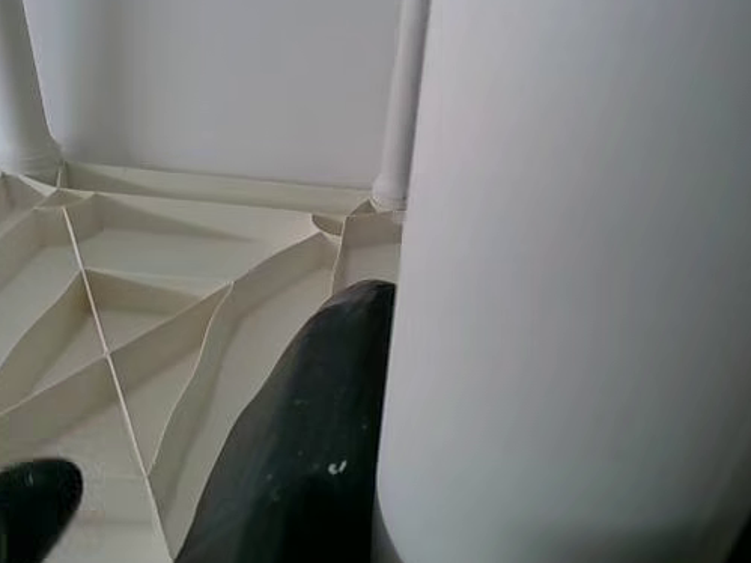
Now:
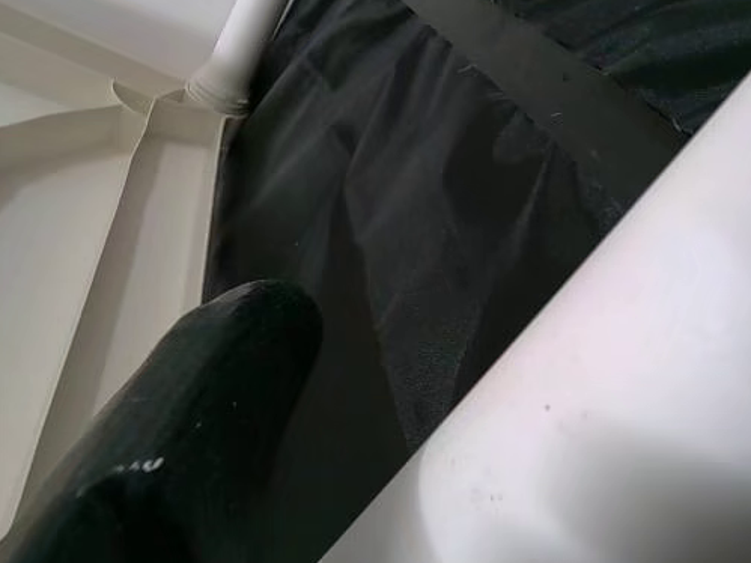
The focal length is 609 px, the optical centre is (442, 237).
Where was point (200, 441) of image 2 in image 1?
on the gripper
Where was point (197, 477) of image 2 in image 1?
on the gripper
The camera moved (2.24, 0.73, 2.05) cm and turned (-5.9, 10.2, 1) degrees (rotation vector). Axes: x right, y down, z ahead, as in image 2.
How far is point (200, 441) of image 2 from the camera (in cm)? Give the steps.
Same point in image 1: it moves with the camera, so can't triangulate
Depth by eye ≈ 6.2 cm
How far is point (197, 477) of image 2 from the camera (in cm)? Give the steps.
Same point in image 1: it moves with the camera, so can't triangulate
Depth by eye ≈ 6.1 cm
